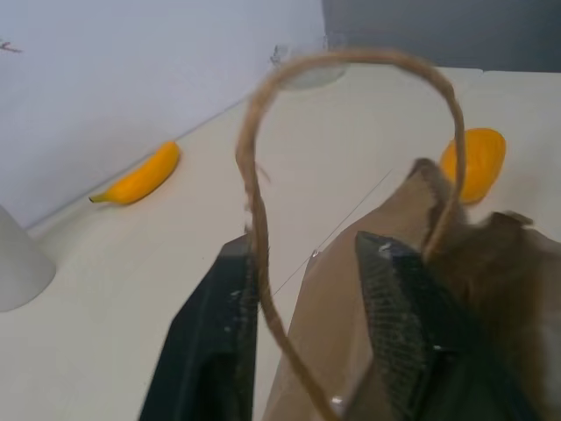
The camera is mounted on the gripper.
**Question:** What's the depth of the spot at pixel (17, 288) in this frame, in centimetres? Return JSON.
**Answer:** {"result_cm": 40.5}

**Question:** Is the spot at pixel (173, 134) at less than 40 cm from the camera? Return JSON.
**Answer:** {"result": false}

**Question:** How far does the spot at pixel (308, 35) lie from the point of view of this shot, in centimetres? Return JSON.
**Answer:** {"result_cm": 90.2}

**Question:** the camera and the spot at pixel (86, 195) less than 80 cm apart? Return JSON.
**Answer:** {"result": true}

